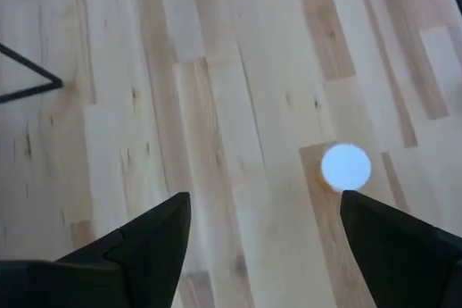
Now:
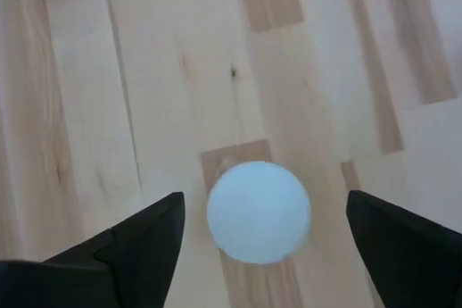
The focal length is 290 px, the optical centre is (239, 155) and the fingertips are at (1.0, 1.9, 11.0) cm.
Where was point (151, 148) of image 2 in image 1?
[270, 146]
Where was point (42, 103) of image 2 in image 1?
[206, 120]
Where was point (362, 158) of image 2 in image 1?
[394, 150]
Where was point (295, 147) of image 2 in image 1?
[353, 144]
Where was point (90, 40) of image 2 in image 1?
[233, 87]
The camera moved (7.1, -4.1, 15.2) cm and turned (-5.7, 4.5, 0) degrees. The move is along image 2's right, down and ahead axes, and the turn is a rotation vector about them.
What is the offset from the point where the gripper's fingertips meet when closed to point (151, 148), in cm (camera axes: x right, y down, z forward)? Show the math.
Same point in image 1: (270, 146)
Lens distortion: small
Corrected for the turn = (270, 146) rotated by (5.7, -4.5, 0) degrees = (247, 117)
Disparity in x = 247 − 151 = 96 px
Pixels from centre = 247 − 239 = 8 px
Depth = (focal length × move right − pixels from centre × move ahead) ÷ disparity = (290 × 7.1 − 8 × 15.2) ÷ 96 = (2059 − 121.6) ÷ 96 = 1937.4 ÷ 96 = 20.2 cm
Right of the camera = (x − centre x) × depth ÷ focal length = (151 − 239) × 20.2 ÷ 290 = -6.1 cm
Down from the camera = (y − centre y) × depth ÷ focal length = (148 − 155) × 20.2 ÷ 290 = -0.5 cm
Offset = (right, down, depth) − fingertips = (-6.1, -0.5, 20.2) − (1.0, 1.9, 11.0) = (-7.1, -2.4, 9.2) cm
Is that point where the fingertips would close? no
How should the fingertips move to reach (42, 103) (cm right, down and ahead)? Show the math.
Same point in image 1: (206, 120)
Lens distortion: small
Corrected for the turn = (206, 120) rotated by (5.7, -4.5, 0) degrees = (182, 90)
Disparity in x = 182 − 42 = 140 px
Pixels from centre = 182 − 239 = -57 px
Depth = (focal length × move right − pixels from centre × move ahead) ÷ disparity = (290 × 7.1 − (-57) × 15.2) ÷ 140 = (2059 − (-866.4)) ÷ 140 = 2925.4 ÷ 140 = 20.9 cm
Right of the camera ≈ -14.4 cm
Down from the camera ≈ -3.8 cm
Offset = (right, down, depth) − fingertips = (-14.4, -3.8, 20.9) − (1.0, 1.9, 11.0) = (-15.4, -5.7, 9.9) cm
Is that point where the fingertips would close? no
